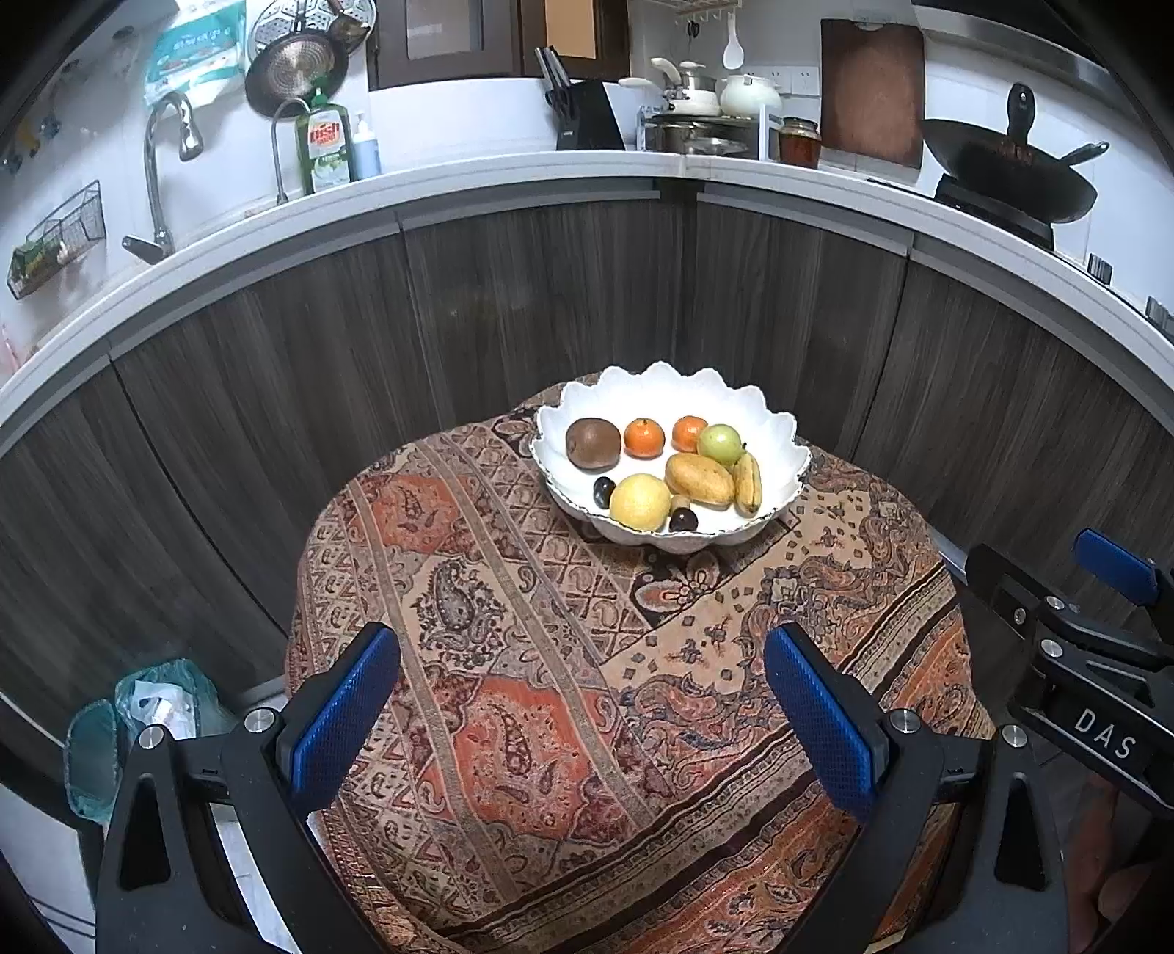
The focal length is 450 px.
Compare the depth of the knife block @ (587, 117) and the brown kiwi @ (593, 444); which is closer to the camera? the brown kiwi
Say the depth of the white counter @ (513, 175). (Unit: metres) 0.447 m
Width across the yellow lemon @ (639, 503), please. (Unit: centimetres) 5.6 cm
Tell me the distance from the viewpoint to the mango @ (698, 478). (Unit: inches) 17.2 in
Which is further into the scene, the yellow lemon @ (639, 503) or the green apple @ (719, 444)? the green apple
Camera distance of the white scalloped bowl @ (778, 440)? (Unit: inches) 18.2 in
